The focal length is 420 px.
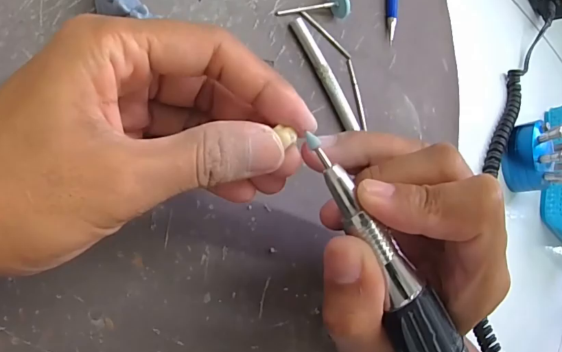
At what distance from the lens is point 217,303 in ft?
0.64

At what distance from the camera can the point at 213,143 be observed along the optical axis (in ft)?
0.42

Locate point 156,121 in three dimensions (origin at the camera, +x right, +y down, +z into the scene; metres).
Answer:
(-0.049, -0.022, 0.161)

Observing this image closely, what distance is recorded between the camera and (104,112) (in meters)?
0.12

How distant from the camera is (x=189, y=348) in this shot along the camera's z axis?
0.613 feet

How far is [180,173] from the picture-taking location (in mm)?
123

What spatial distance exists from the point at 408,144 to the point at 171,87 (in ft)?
0.30

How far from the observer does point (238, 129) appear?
0.445 feet

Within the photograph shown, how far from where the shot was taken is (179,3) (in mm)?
195

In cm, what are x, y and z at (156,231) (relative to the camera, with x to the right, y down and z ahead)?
(-5.5, 2.5, 18.2)

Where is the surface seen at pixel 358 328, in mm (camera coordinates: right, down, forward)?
(28, 48, 132)

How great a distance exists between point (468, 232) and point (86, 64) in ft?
0.42

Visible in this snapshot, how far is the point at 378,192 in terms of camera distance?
0.435ft

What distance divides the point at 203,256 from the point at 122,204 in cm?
8.7

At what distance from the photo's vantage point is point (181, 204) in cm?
18.8
